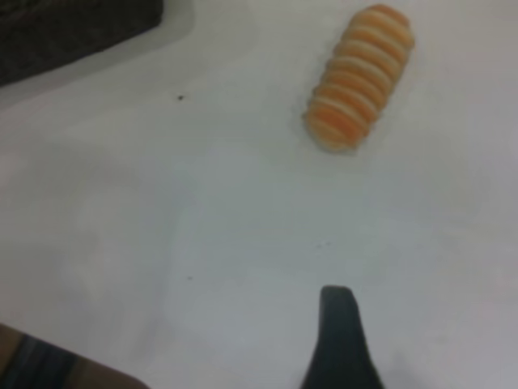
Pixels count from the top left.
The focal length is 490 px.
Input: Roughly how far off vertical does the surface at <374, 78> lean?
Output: 67°.
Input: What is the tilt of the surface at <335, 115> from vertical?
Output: 76°.
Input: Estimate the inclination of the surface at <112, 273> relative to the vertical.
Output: 90°.
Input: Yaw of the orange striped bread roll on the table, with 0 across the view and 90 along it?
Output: 63°.
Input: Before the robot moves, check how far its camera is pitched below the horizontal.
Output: 70°.
